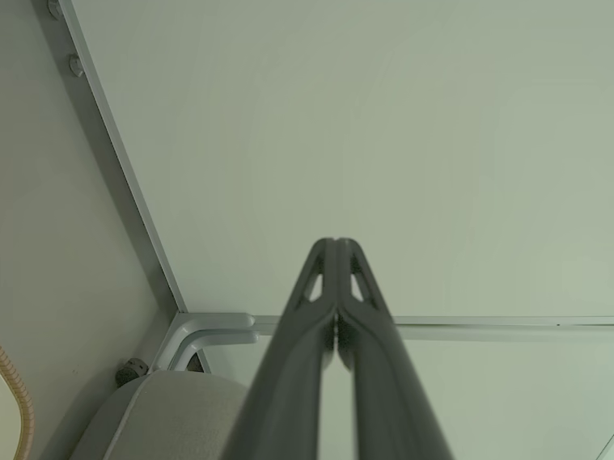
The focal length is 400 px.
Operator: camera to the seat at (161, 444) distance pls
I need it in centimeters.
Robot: Roughly 60.3 centimeters.
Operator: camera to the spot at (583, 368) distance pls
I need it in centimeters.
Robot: Roughly 89.2 centimeters.
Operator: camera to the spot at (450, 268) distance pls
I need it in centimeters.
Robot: Roughly 78.4 centimeters.
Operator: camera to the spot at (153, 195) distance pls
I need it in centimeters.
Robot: Roughly 76.0 centimeters.
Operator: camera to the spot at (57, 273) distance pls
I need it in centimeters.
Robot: Roughly 65.7 centimeters.
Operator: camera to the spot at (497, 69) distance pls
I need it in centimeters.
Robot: Roughly 55.1 centimeters.
